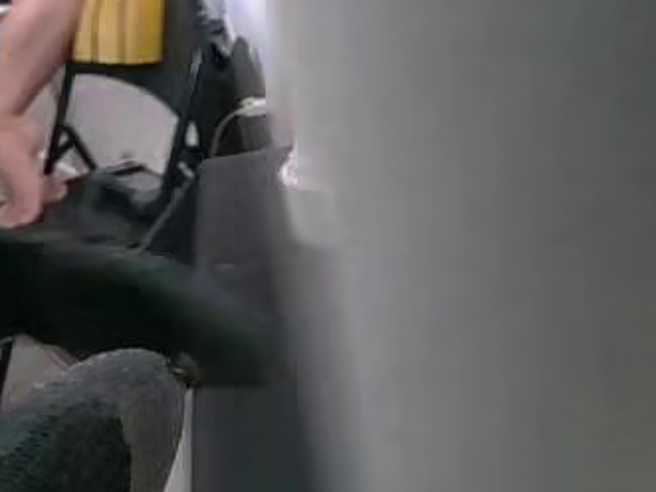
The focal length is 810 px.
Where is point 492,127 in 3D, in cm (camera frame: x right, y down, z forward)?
(1.0, -0.7, 4.6)

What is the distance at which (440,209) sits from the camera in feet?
0.167

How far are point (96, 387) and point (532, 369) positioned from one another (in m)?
0.046

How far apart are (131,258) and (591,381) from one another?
155 millimetres

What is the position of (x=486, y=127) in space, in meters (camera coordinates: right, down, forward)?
(0.009, -0.007, 0.046)

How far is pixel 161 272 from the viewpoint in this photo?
0.198 metres

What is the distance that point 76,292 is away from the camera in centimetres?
19.4

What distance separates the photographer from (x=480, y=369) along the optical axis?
5.9cm

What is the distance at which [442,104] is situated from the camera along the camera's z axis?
4.7 centimetres

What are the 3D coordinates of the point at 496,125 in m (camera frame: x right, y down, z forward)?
(0.010, -0.007, 0.046)

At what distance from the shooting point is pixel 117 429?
0.078m

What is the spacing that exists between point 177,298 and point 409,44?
6.20 inches

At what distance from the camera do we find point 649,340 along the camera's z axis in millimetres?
54

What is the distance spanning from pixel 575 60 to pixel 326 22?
0.015 metres

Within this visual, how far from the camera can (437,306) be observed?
0.183 ft

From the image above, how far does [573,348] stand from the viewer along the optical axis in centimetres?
5.5
